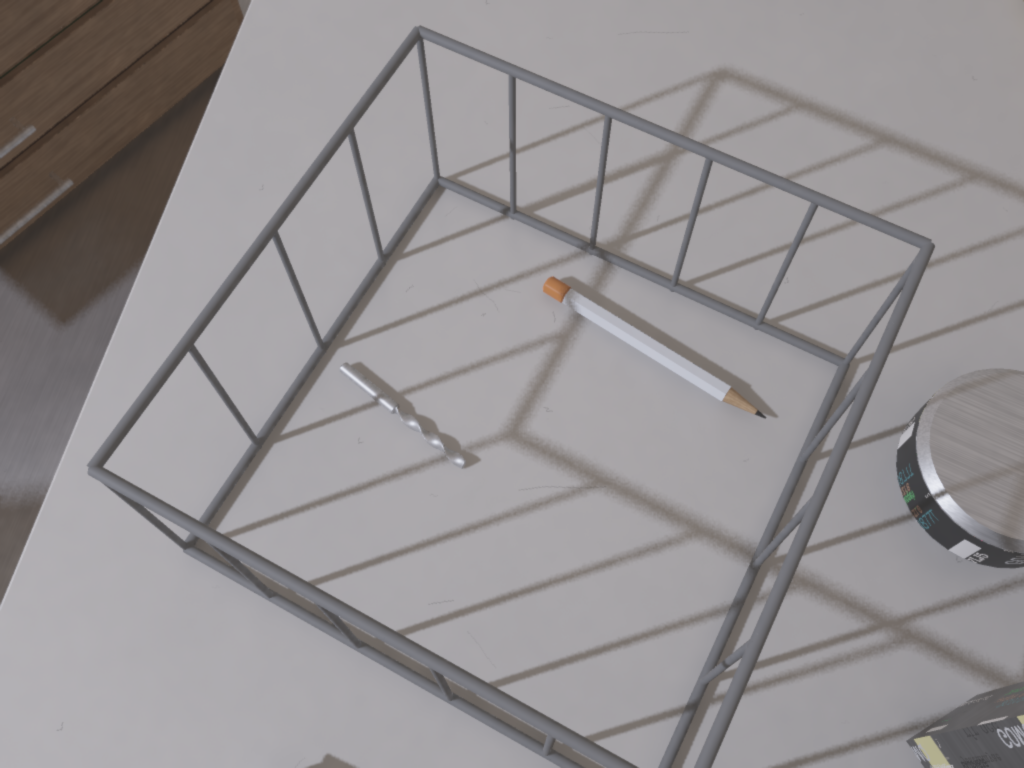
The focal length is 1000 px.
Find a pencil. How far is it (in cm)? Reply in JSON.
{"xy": [647, 345], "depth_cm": 48.2}
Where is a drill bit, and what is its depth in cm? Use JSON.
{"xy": [403, 416], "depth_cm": 47.3}
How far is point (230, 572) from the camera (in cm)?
44.2
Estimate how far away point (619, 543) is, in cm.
45.2
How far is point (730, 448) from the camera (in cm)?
47.0
